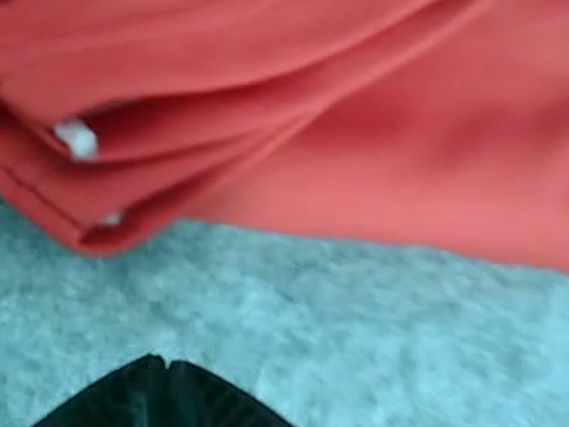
Input: What's the 3D distance pixel (11, 392) to pixel (300, 409)?
A. 2.7 inches B. 7.8 inches C. 4.5 inches D. 13.3 inches
Output: A
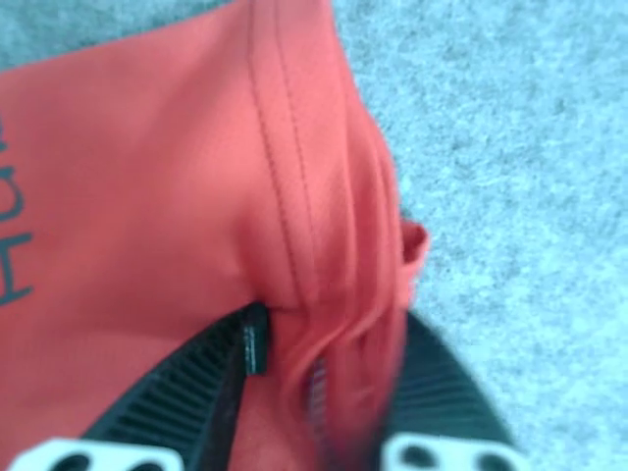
Input: What's the 3D distance pixel (416, 222) to pixel (606, 395)?
A. 1.3 inches B. 0.6 inches C. 6.1 inches D. 2.8 inches
Output: D
